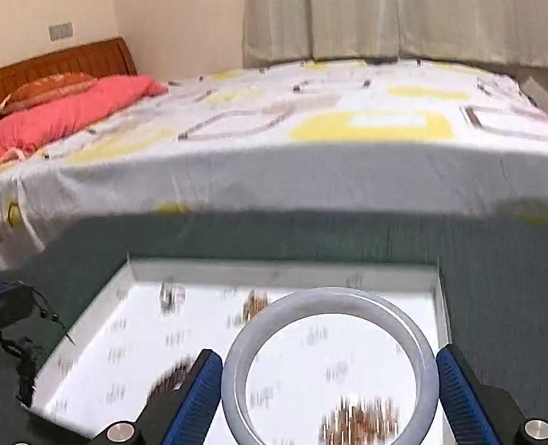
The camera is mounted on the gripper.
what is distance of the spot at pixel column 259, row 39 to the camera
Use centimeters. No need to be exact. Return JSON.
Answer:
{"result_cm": 181}
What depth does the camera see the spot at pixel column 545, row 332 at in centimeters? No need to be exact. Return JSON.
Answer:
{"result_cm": 25}
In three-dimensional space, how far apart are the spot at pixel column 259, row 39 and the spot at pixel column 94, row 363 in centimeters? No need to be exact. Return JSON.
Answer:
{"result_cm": 184}
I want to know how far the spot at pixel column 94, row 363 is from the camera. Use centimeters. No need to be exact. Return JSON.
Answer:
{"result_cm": 31}
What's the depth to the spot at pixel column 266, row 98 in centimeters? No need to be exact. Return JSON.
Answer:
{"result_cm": 101}
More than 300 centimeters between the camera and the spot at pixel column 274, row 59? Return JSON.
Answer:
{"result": false}
